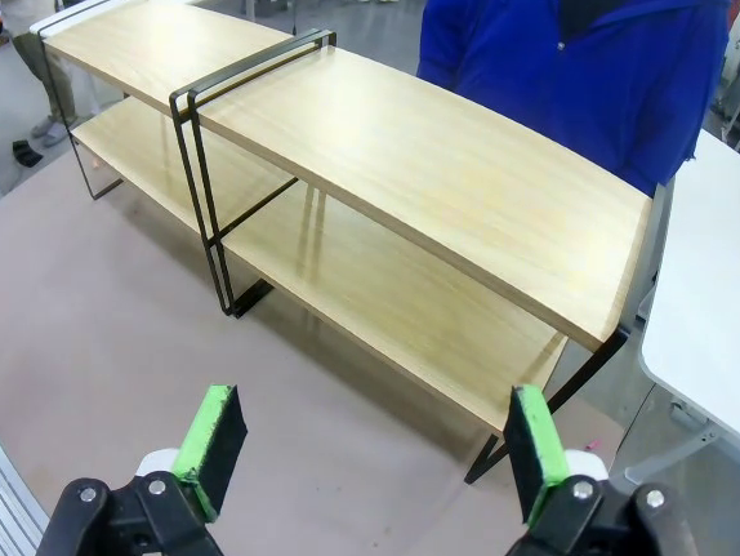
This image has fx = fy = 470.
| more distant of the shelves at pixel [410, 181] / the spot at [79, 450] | The spot at [79, 450] |
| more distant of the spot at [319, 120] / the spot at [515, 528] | The spot at [515, 528] |
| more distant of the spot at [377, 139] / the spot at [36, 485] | The spot at [36, 485] |
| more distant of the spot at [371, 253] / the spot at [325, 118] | The spot at [371, 253] |
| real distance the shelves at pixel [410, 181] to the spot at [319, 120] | 10.9cm |
